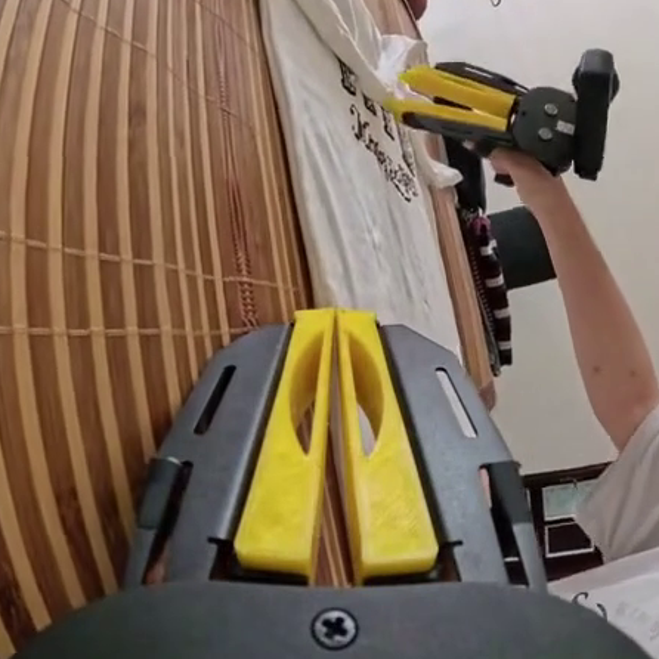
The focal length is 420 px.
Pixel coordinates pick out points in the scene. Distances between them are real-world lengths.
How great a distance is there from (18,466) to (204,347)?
0.088 metres

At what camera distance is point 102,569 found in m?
0.099

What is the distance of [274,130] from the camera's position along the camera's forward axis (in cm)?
25.3

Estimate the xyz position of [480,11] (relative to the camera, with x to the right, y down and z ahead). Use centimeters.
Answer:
(134.5, -280.5, 290.4)

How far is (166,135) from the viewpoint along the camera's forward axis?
158 mm

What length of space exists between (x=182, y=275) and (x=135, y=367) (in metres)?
0.045

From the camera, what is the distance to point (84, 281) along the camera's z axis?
0.375ft

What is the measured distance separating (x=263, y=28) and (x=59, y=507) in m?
0.322

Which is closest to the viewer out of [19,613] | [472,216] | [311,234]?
[19,613]

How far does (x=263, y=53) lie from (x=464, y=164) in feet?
3.171

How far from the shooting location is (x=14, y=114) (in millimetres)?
92

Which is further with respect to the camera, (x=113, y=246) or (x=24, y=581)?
(x=113, y=246)

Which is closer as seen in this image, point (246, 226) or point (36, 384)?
point (36, 384)

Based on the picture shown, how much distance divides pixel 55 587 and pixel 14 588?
0.49 inches

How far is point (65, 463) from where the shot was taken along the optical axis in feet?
0.320

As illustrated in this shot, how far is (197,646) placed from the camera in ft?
0.147

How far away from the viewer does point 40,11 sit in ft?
0.317

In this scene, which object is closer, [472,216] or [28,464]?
[28,464]

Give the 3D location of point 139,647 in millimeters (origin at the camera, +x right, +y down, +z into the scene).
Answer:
(-26, 43, 43)

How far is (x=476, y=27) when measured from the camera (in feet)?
9.689

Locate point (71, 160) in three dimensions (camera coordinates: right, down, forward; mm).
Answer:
(-83, -54, 112)

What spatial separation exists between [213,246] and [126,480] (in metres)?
0.106

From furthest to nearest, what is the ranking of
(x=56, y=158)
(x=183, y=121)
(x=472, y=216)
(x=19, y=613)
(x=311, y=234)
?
1. (x=472, y=216)
2. (x=311, y=234)
3. (x=183, y=121)
4. (x=56, y=158)
5. (x=19, y=613)
